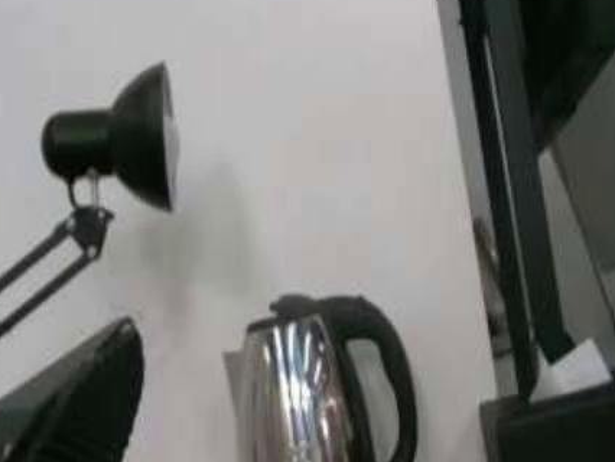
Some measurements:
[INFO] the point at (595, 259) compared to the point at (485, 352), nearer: the point at (485, 352)
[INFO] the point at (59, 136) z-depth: 76.0 cm
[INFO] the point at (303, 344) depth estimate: 78.3 cm
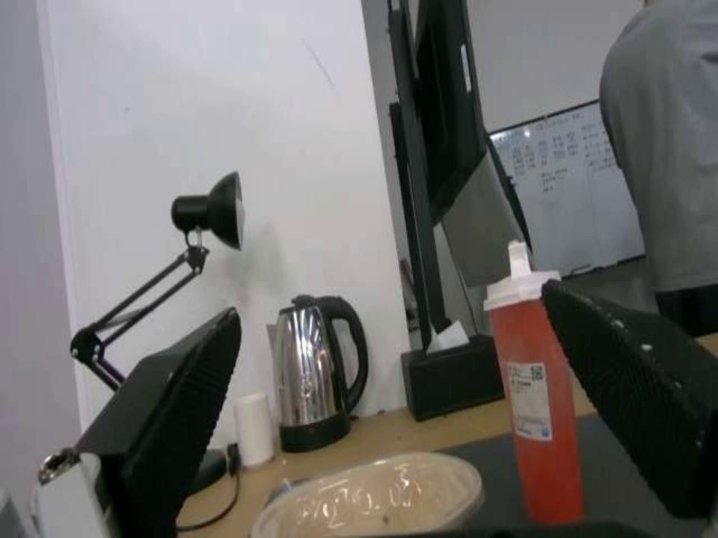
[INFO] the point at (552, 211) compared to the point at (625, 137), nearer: the point at (625, 137)
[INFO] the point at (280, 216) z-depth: 91.7 cm
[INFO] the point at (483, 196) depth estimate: 182.9 cm
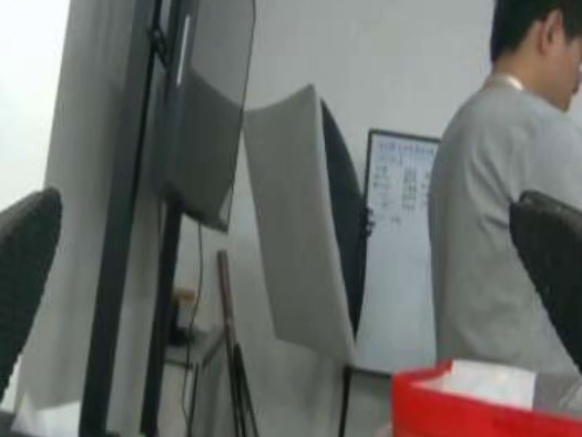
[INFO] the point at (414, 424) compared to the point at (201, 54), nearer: the point at (414, 424)
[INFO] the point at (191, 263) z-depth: 293.5 cm
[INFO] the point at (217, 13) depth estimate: 101.4 cm
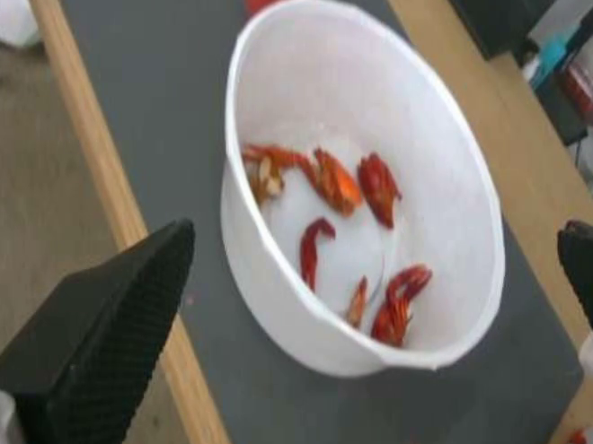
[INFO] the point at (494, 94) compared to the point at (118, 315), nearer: the point at (118, 315)
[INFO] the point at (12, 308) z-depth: 103.3 cm
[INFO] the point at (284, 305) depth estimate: 26.9 cm
